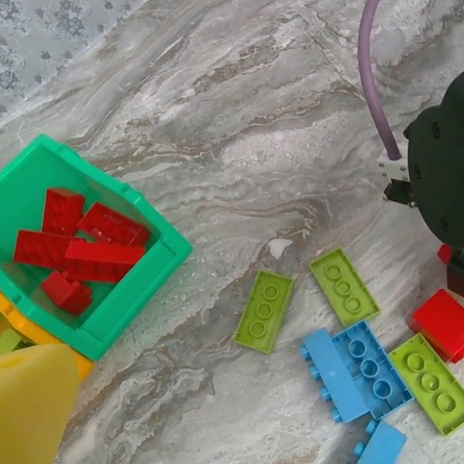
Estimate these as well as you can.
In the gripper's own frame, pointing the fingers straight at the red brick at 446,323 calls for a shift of 12 cm to the right and 12 cm down.
